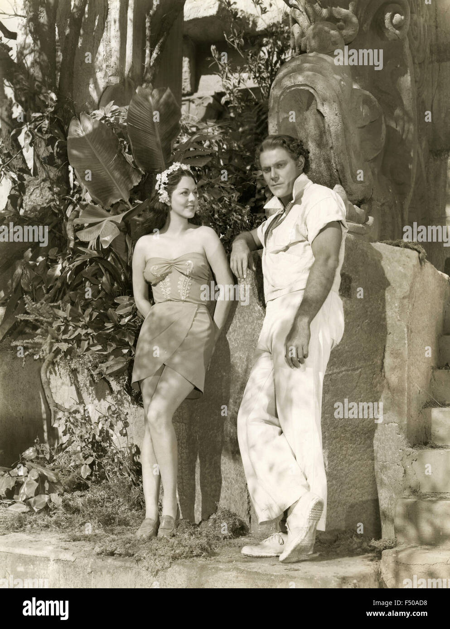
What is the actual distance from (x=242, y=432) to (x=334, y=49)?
2896 millimetres

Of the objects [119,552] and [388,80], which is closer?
[119,552]

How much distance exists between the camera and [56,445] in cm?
615

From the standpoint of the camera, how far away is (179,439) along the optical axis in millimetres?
5230

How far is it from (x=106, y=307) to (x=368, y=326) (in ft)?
6.46

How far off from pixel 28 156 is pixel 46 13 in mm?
1440

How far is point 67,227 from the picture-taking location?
20.8 feet

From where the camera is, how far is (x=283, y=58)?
27.3 feet

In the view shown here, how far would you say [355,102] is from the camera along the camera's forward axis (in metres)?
5.60

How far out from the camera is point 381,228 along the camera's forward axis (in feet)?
21.0

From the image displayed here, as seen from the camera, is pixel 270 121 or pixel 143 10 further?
pixel 143 10

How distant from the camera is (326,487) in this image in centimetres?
434

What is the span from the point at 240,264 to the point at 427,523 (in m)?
1.86

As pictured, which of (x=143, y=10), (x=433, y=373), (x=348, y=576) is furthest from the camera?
(x=143, y=10)

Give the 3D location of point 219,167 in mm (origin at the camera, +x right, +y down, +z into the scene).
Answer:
(-54, -1356, 7371)

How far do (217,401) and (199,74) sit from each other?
5.22m

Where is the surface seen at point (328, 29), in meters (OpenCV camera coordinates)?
(0.74, -2.03, 5.69)

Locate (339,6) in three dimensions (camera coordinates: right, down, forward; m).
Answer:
(0.85, -2.30, 5.96)

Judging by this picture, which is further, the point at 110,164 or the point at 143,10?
the point at 143,10

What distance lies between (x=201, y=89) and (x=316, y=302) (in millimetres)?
5428

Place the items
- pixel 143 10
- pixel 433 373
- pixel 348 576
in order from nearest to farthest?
pixel 348 576, pixel 433 373, pixel 143 10

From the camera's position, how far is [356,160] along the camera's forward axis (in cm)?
559

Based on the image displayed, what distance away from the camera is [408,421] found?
5.00 meters
